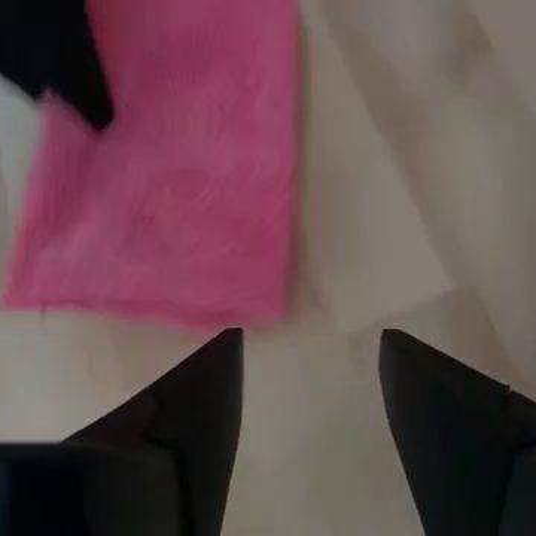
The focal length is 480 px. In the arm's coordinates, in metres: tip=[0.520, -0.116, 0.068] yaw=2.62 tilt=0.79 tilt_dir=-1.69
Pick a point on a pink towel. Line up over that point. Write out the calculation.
Pink towel: pixel (152, 233)
Spot straight below the gripper: (373, 388)
Offset right in the picture ≈ -0.069 m
Offset up in the picture ≈ 0.055 m
Picture right, in the arm's axes = (cos(yaw), sin(yaw)) = (cos(2.62), sin(2.62)) = (-0.867, 0.498)
Picture up, in the arm's axes = (-sin(yaw), cos(yaw)) = (-0.498, -0.867)
Move = offset right × picture right + offset up × picture up = -0.069 × (-0.867, 0.498) + 0.055 × (-0.498, -0.867) = (0.032, -0.082) m
Goal = tip + move = (0.520, -0.116) + (0.032, -0.082) = (0.552, -0.198) m
Distance to move = √(0.032² + (-0.082)²) = 0.088 m
Lined up to begin with (within 0.02 m)? 0.088 ≥ 0.02, so no
